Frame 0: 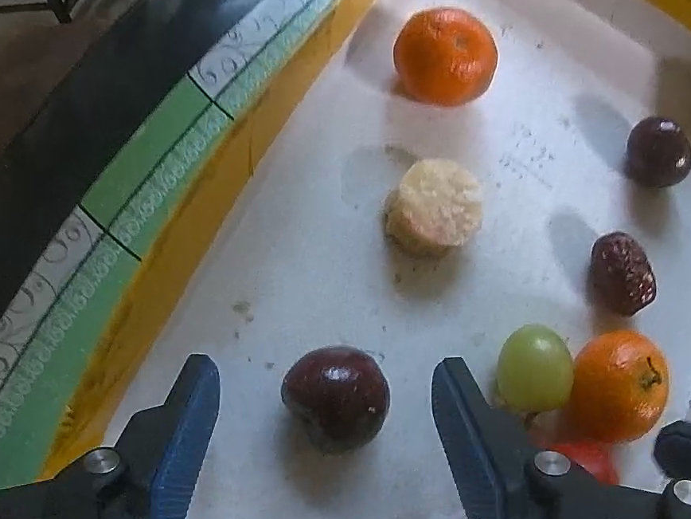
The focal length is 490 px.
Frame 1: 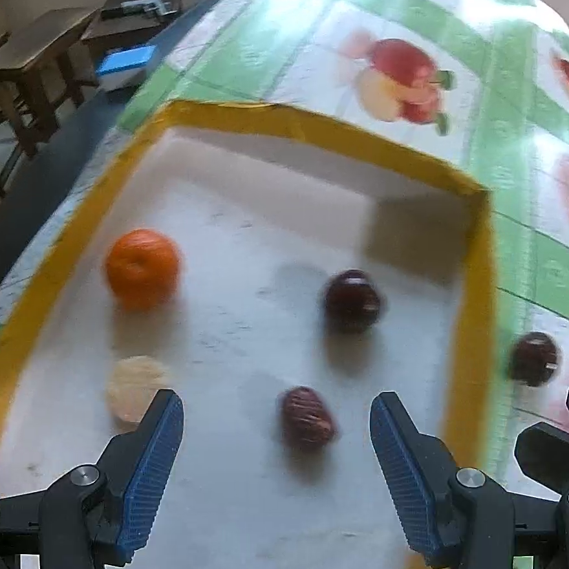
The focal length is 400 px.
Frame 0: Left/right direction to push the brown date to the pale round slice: left.
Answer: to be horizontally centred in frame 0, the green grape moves left.
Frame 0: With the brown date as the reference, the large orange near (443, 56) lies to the left in the picture.
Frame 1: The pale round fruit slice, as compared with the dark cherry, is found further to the left in the image.
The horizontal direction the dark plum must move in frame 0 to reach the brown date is right.
